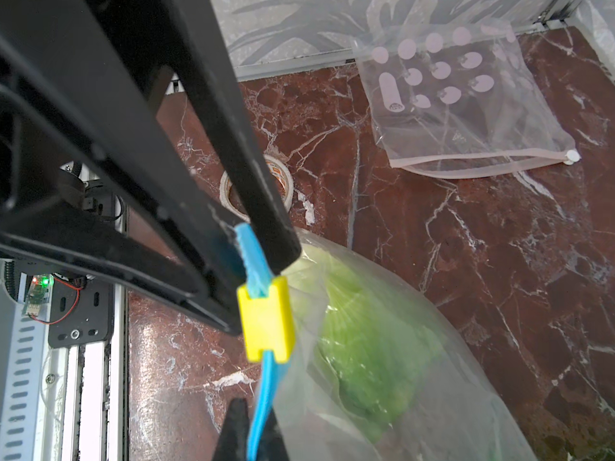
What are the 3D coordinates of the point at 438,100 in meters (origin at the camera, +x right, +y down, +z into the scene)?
(0.174, -0.167, 0.487)

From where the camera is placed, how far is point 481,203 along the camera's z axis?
456mm

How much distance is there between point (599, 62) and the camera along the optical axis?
22.24 inches

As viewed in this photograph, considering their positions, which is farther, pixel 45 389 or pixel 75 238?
pixel 45 389

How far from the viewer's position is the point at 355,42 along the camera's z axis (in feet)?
1.603

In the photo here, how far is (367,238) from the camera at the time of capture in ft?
1.379

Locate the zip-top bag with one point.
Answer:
(445,411)

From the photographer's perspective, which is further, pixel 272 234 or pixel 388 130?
pixel 388 130

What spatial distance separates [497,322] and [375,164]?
0.723ft

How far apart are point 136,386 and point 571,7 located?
0.833m

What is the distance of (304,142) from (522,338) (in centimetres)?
32.9

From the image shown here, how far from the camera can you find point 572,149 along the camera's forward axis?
492 millimetres

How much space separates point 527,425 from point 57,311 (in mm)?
513

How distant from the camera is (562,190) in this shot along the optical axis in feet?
1.560

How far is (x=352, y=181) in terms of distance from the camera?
44.7 cm

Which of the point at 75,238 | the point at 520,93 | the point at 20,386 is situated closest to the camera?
the point at 75,238

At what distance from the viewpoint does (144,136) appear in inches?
2.25

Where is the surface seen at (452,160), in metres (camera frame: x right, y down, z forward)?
(0.181, -0.085, 0.462)
